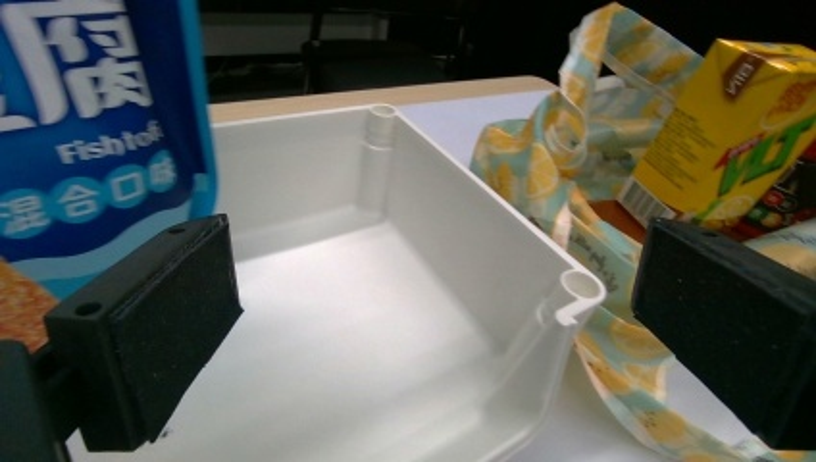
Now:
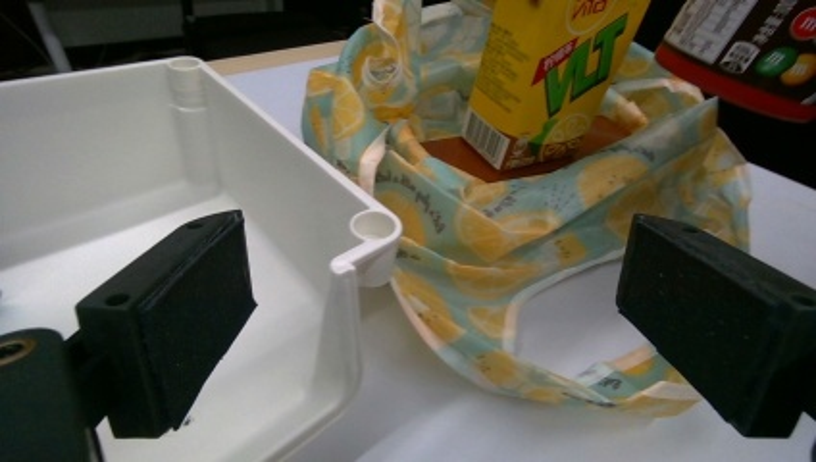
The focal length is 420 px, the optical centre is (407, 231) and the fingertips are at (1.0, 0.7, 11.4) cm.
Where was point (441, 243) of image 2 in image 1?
[612, 302]
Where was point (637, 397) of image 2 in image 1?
out of view
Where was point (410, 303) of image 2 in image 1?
[584, 353]
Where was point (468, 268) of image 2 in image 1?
[633, 328]
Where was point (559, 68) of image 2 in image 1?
[740, 156]
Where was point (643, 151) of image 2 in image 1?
[814, 241]
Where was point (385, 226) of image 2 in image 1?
[591, 287]
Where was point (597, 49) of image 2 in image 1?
[780, 141]
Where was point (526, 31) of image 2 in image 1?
[716, 122]
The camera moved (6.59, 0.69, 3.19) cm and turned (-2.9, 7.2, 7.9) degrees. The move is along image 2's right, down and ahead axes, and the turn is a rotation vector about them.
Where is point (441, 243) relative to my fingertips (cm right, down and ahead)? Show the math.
Same point in image 1: (612, 302)
Lens distortion: small
Corrected for the turn = (612, 302) rotated by (2.9, -7.2, -7.9) degrees = (555, 254)
Disparity in x = 555 - 441 = 114 px
Pixels from centre = 555 - 407 = 148 px
Depth = (focal length * move right - pixels from centre * move ahead) / disparity = (420 * 6.59 - 148 * 3.19) / 114 = (2767.8 - 472.12) / 114 = 2295.68 / 114 = 20.1 cm
Right of the camera = (x - centre x) * depth / focal length = (441 - 407) * 20.1 / 420 = 1.6 cm
Down from the camera = (y - centre y) * depth / focal length = (243 - 231) * 20.1 / 420 = 0.6 cm
From the fingertips = (right, down, depth) - fingertips = (1.6, 0.6, 20.1) - (1.0, 0.7, 11.4) = (0.6, -0.1, 8.7) cm
Between the fingers? no
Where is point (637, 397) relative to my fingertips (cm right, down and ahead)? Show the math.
Same point in image 1: out of view, so can't triangulate
Depth by eye ~ 16.1 cm
Right of the camera = (x - centre x) * depth / focal length = (637 - 407) * 16.1 / 420 = 8.8 cm
Down from the camera = (y - centre y) * depth / focal length = (397 - 231) * 16.1 / 420 = 6.4 cm
From the fingertips = (right, down, depth) - fingertips = (8.8, 6.4, 16.1) - (1.0, 0.7, 11.4) = (7.8, 5.7, 4.7) cm
Between the fingers? no
